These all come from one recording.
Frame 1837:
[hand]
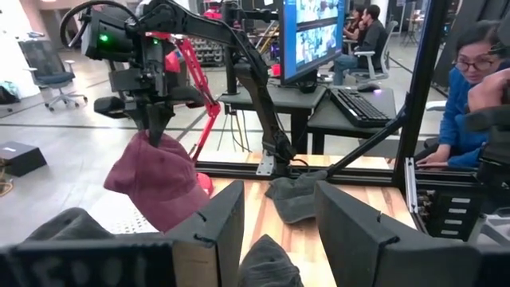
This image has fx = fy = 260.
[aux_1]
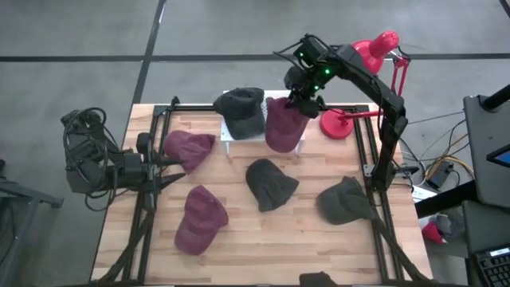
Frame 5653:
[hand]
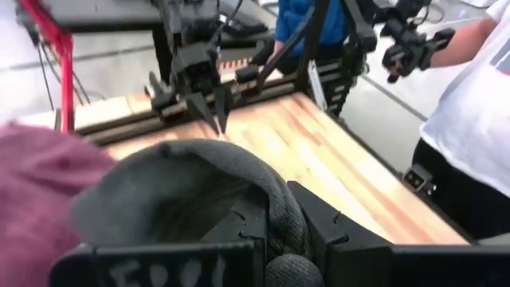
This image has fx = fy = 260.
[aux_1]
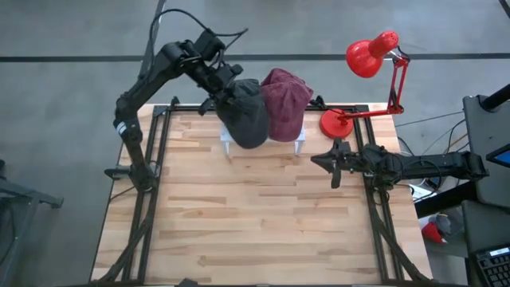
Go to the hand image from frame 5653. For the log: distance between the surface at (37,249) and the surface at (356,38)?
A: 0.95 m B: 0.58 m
A

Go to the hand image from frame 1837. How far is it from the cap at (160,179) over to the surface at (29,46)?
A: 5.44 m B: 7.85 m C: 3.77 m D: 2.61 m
A

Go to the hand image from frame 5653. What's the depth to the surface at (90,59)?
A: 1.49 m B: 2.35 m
B

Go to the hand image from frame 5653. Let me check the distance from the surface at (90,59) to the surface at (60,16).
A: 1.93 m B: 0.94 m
A

